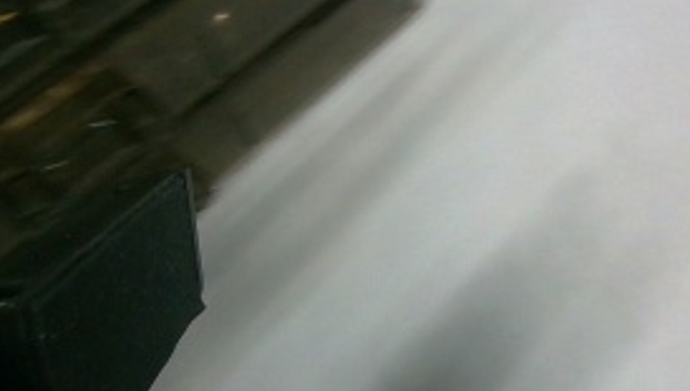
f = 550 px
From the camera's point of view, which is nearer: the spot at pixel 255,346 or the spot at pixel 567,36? The spot at pixel 255,346
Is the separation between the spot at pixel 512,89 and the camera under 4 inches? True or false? False
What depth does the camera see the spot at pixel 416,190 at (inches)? 6.6 inches
